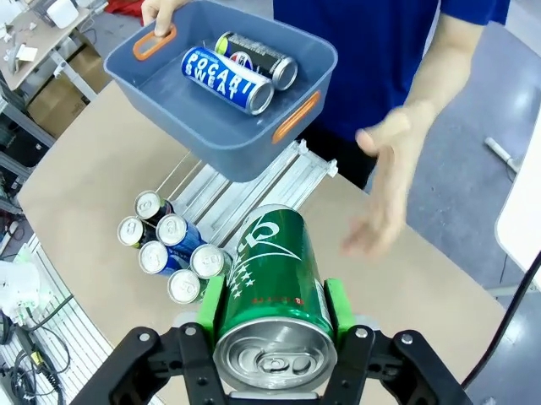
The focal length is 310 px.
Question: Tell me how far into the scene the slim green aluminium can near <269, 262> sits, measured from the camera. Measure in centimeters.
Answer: about 13.4 centimeters

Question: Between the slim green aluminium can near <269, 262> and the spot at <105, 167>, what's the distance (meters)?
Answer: about 0.693 meters

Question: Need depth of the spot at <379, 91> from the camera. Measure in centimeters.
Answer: about 50.5 centimeters

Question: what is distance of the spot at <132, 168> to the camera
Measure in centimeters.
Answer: about 67.0 centimeters

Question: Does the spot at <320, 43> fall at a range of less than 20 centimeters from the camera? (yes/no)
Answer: no

